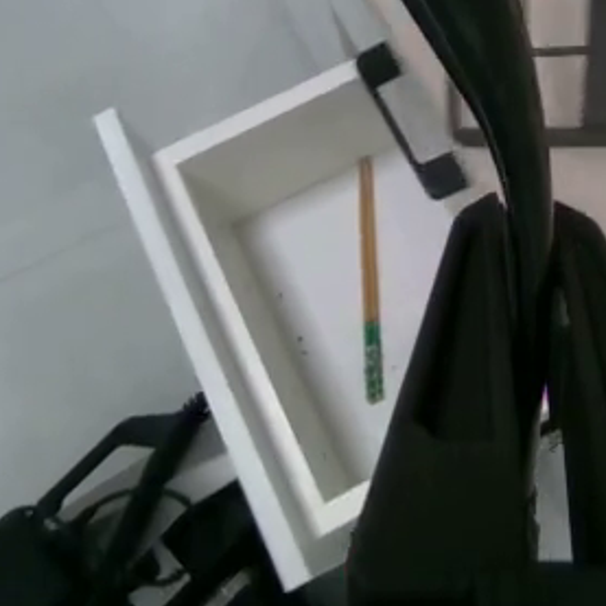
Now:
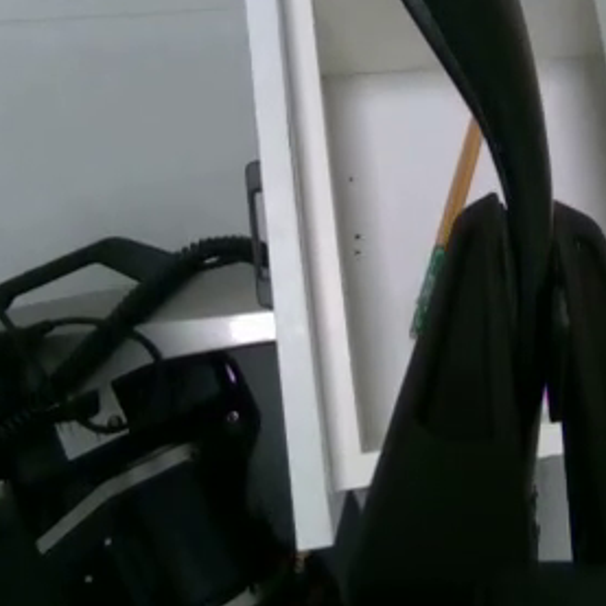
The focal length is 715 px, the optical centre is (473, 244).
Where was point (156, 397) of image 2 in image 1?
[197, 541]
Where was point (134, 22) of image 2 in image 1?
[98, 239]
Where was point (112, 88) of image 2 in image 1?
[98, 299]
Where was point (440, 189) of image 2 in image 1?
[353, 275]
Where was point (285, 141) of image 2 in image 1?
[183, 288]
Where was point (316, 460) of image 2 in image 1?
[276, 516]
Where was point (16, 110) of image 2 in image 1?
[27, 348]
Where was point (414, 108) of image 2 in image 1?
[311, 221]
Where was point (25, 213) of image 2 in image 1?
[60, 431]
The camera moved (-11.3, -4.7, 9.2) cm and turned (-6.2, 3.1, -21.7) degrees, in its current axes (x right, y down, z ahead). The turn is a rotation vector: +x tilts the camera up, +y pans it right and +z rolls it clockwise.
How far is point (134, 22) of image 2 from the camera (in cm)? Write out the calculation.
Match in image 1: (98, 239)
Lens distortion: small
With the camera's turn undone = (98, 239) rotated by (6.2, -3.1, 21.7) degrees = (86, 9)
Shift in x = 86 - 134 = -48 px
Pixels from centre = 86 - 473 = -387 px
Depth = (focal length * move right - pixels from centre * move ahead) / shift = (715 * (-11.3) - (-387) * 9.2) / (-48) = (-8079.5 - (-3560.4)) / (-48) = -4519.1 / (-48) = 94.1 cm
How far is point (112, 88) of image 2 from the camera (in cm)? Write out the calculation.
Match in image 1: (98, 299)
Lens distortion: small
With the camera's turn undone = (98, 299) rotated by (6.2, -3.1, 21.7) degrees = (66, 68)
Shift in x = 66 - 112 = -46 px
Pixels from centre = 66 - 473 = -407 px
Depth = (focal length * move right - pixels from centre * move ahead) / shift = (715 * (-11.3) - (-407) * 9.2) / (-46) = (-8079.5 - (-3744.4)) / (-46) = -4335.1 / (-46) = 94.2 cm
